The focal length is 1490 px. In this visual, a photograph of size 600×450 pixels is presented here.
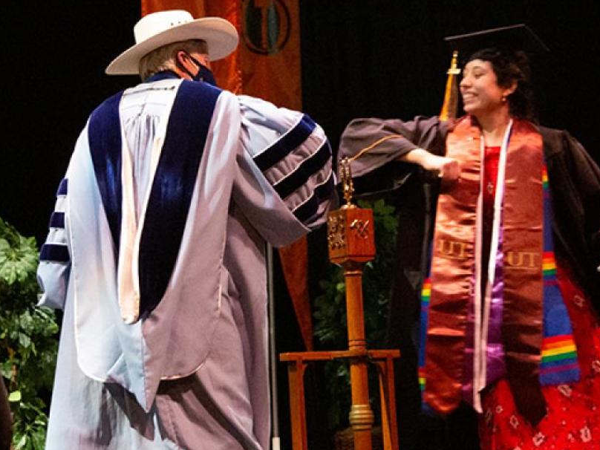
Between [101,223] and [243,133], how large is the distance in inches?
15.6

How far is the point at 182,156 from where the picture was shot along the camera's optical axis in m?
3.43

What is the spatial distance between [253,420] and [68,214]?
2.18ft

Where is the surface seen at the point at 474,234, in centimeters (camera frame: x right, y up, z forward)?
(42, -2, 360)

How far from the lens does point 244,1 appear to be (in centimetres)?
779

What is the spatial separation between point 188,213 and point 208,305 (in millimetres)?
214

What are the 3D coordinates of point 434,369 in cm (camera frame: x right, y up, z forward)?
(32, -34, 358)

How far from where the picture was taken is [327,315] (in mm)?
7825

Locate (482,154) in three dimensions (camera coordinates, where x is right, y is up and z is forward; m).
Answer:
(0.45, 0.17, 3.64)

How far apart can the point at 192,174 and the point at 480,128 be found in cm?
77

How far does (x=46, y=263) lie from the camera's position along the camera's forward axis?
3.63 m

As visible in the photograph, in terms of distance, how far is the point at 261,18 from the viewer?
7850mm

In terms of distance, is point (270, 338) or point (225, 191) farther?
point (270, 338)

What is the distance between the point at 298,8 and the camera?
812 centimetres

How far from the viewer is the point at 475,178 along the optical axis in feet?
11.9

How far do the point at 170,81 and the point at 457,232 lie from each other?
30.8 inches

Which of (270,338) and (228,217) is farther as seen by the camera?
(270,338)

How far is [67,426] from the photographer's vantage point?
11.3ft

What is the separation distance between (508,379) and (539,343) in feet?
0.38

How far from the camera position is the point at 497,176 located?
3609 millimetres
